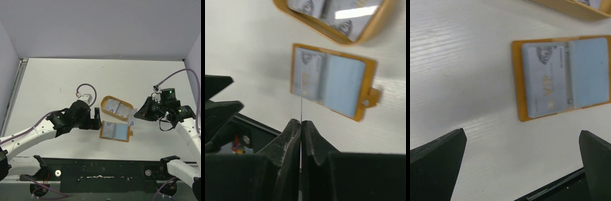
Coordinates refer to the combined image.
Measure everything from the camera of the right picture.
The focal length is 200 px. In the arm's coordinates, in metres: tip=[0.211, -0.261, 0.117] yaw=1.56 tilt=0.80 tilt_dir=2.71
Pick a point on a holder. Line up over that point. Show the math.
Holder: pixel (566, 75)
Going straight down, the gripper lands at: (492, 109)
Offset right in the picture ≈ 0.102 m
Offset up in the picture ≈ 0.043 m
Picture right, in the arm's axes = (cos(yaw), sin(yaw)) = (cos(1.56), sin(1.56)) = (0.011, 1.000)
Picture up, in the arm's axes = (-sin(yaw), cos(yaw)) = (-1.000, 0.011)
Move = offset right · picture right + offset up · picture up = 0.102 · (0.011, 1.000) + 0.043 · (-1.000, 0.011) = (-0.042, 0.102) m
Target = tip + move = (0.211, -0.261) + (-0.042, 0.102) = (0.169, -0.159) m
Distance to move = √((-0.042)² + 0.102²) = 0.110 m
Lined up already (within 0.02 m)? 0.110 ≥ 0.02, so no
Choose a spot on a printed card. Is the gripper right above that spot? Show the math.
Printed card: pixel (545, 77)
Going straight down, the gripper lands at: (492, 109)
Offset right in the picture ≈ 0.069 m
Offset up in the picture ≈ 0.040 m
Picture right, in the arm's axes = (cos(yaw), sin(yaw)) = (cos(1.56), sin(1.56)) = (0.011, 1.000)
Picture up, in the arm's axes = (-sin(yaw), cos(yaw)) = (-1.000, 0.011)
Move = offset right · picture right + offset up · picture up = 0.069 · (0.011, 1.000) + 0.040 · (-1.000, 0.011) = (-0.039, 0.069) m
Target = tip + move = (0.211, -0.261) + (-0.039, 0.069) = (0.172, -0.192) m
Distance to move = √((-0.039)² + 0.069²) = 0.079 m
Lined up (within 0.02 m)? 0.079 ≥ 0.02, so no
